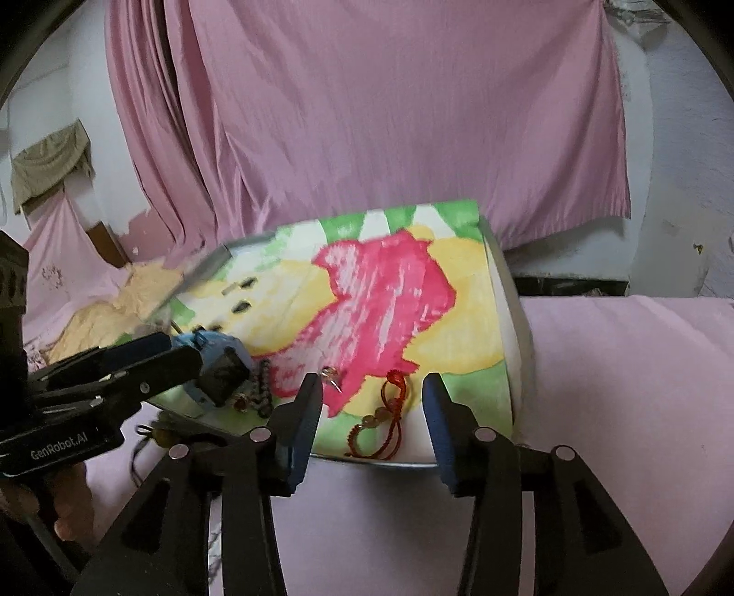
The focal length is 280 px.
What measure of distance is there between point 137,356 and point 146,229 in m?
1.981

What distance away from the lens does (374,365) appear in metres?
0.182

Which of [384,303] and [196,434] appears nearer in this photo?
[196,434]

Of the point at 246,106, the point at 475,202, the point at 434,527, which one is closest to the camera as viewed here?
the point at 434,527

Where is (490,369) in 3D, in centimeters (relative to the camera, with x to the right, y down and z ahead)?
(7.3, 3.6, 15.6)

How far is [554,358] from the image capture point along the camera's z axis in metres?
0.154

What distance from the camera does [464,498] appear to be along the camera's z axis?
109 millimetres

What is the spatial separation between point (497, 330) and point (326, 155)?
803 mm

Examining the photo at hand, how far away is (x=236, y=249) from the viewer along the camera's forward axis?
1.175ft

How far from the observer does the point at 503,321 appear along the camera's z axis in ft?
0.567

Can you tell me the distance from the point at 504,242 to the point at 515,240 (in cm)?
4.1

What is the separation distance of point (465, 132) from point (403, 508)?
87.4 cm

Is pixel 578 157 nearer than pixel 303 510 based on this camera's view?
No

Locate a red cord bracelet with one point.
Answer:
(386,422)

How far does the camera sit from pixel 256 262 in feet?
1.094

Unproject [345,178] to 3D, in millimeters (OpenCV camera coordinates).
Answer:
(-73, -406, 810)

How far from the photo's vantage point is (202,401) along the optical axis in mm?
162

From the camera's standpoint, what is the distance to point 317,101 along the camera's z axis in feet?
2.230
